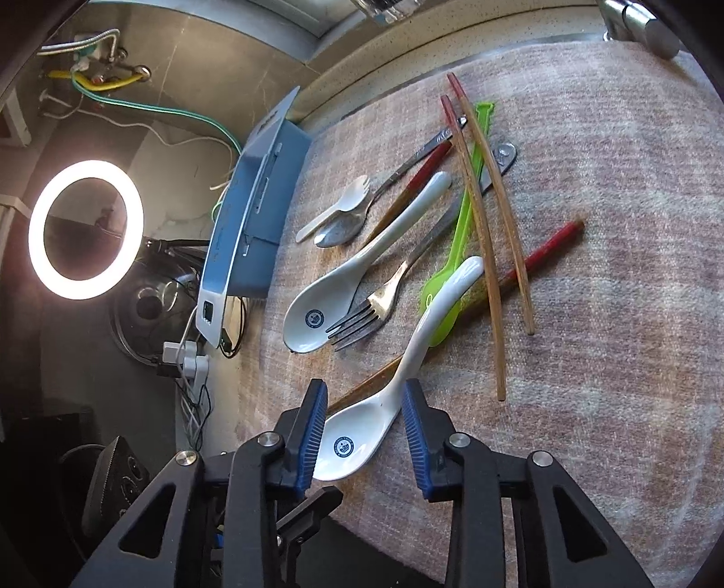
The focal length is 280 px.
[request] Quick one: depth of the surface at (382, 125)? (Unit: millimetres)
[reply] 225 millimetres.
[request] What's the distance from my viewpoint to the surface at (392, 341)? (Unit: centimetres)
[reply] 17.8 centimetres.
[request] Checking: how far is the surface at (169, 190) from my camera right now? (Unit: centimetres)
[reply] 48.8 centimetres.
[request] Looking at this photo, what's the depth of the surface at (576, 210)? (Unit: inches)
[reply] 4.0 inches.
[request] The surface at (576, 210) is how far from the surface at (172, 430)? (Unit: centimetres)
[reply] 101.7 centimetres.
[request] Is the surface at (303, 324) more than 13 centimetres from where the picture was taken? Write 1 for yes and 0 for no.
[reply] 1
